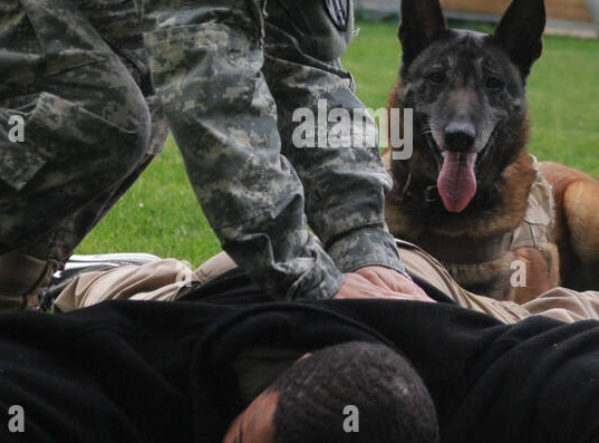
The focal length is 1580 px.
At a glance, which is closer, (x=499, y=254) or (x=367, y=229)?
(x=367, y=229)

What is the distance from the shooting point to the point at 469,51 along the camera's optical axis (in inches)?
218

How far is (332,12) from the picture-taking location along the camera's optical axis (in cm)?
386

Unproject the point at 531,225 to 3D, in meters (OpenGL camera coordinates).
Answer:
(0.80, -0.02, -5.43)

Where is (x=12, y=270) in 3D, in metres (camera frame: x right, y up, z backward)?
(-0.72, -0.12, -4.00)

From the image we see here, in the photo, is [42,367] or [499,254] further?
[499,254]

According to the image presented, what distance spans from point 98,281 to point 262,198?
1.39 m

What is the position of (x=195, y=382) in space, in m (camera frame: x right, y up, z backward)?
(-0.20, -0.30, -3.02)

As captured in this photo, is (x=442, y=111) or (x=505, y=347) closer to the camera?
(x=505, y=347)

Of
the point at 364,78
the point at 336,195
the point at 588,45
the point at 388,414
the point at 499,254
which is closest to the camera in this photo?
the point at 388,414

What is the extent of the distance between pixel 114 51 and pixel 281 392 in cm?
119

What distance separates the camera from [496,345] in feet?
10.4

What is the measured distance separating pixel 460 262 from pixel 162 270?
1279 millimetres

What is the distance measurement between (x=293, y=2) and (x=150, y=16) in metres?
0.85

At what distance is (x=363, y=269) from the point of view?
140 inches

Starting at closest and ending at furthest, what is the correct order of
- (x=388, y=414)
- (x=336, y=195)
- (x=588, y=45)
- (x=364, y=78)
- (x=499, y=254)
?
(x=388, y=414)
(x=336, y=195)
(x=499, y=254)
(x=364, y=78)
(x=588, y=45)

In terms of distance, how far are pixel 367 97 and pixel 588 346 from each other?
6639 mm

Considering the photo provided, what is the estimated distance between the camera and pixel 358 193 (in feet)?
12.3

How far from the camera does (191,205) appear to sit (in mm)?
6394

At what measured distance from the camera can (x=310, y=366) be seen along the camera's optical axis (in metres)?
2.77

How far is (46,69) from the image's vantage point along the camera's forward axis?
3.31m

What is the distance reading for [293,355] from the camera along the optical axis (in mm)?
3003

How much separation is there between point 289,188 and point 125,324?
0.42m
